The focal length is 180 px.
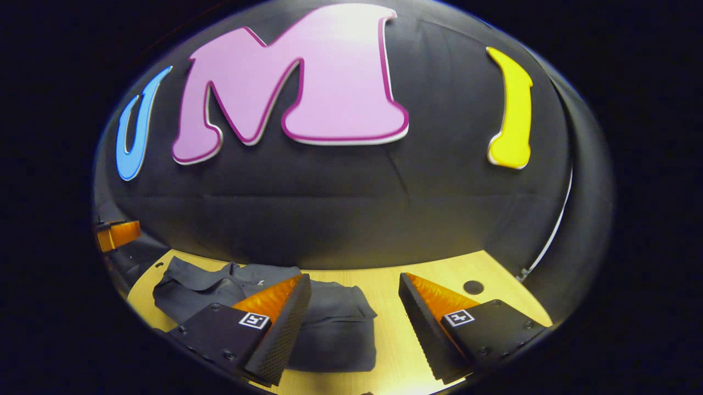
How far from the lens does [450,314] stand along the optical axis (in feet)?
0.221

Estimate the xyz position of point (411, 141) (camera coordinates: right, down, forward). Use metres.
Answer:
(0.076, -0.089, 0.209)

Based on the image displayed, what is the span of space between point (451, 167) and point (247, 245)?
40.5 cm

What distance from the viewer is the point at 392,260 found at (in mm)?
359

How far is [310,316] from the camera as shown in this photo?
23.9 centimetres

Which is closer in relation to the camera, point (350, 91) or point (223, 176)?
point (350, 91)

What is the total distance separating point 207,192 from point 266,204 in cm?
11.8

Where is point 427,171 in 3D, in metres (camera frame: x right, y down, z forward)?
(0.109, -0.050, 0.235)

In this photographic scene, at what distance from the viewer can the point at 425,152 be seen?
0.717 feet

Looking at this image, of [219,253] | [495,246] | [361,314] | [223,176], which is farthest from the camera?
[495,246]

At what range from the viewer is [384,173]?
0.762ft

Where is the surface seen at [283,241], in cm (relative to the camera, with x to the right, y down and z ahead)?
(-12.6, 8.2, 29.8)

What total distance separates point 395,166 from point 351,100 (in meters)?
0.113

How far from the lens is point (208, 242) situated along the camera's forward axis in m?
0.297

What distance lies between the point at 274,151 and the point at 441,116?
228mm

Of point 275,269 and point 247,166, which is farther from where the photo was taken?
point 275,269

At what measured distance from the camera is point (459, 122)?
0.194 m

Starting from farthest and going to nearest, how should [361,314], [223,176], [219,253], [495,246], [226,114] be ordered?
[495,246], [219,253], [361,314], [223,176], [226,114]

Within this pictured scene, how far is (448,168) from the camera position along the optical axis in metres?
0.235

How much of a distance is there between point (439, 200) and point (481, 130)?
15.5cm

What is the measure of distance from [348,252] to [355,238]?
0.048 m

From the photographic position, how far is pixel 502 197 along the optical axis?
0.281 meters
